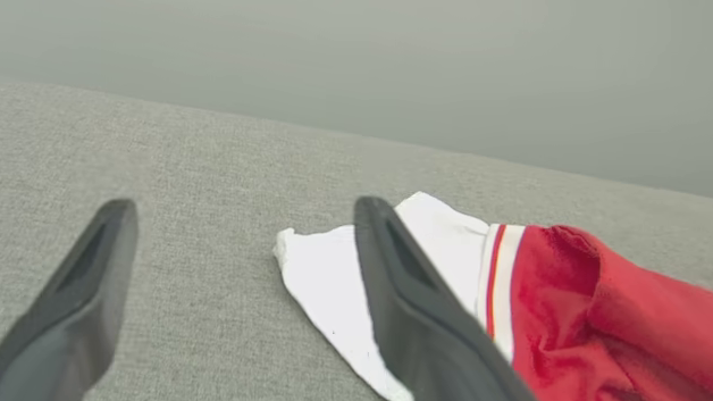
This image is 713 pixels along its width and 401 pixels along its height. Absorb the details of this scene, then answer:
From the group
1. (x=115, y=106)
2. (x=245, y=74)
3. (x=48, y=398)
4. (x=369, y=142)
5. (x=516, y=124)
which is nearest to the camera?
(x=48, y=398)

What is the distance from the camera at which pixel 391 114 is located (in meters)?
0.72

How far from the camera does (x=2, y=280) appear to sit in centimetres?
22.6

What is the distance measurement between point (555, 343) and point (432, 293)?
22.0cm

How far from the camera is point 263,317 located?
0.851 feet

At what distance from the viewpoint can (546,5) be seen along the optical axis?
2.145 ft

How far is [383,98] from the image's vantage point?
701mm

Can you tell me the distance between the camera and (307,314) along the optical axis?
0.26 metres

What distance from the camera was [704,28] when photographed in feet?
2.26

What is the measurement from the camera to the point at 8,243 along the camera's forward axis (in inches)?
9.58

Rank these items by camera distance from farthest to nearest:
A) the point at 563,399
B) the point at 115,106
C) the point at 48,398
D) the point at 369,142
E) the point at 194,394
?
the point at 369,142 → the point at 115,106 → the point at 563,399 → the point at 194,394 → the point at 48,398

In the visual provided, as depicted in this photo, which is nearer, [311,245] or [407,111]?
[311,245]

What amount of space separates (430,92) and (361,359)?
49.9 centimetres

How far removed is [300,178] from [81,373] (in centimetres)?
30.0

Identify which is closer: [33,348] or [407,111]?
[33,348]

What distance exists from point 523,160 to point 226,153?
49.6 centimetres

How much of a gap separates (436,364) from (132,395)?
0.560 ft

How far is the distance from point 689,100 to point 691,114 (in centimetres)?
2.0

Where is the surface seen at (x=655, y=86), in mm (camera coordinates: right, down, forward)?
(338, -133, 725)

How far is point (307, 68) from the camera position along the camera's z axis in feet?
2.20

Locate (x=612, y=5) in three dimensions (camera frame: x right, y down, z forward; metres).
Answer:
(0.269, -0.212, 0.662)

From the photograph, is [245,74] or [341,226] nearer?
[341,226]

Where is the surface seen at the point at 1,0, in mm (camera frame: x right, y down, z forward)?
(-419, -242, 580)
